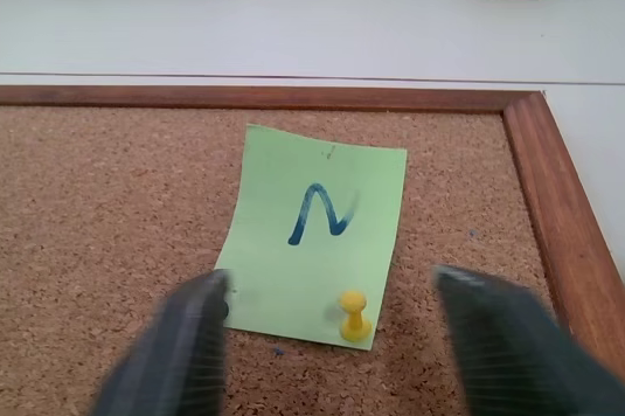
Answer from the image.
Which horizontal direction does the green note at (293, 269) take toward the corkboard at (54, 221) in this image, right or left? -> Left
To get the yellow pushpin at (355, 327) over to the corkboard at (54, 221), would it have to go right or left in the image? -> Left
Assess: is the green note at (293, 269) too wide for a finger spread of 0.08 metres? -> No
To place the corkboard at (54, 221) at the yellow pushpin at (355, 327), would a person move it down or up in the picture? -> Down
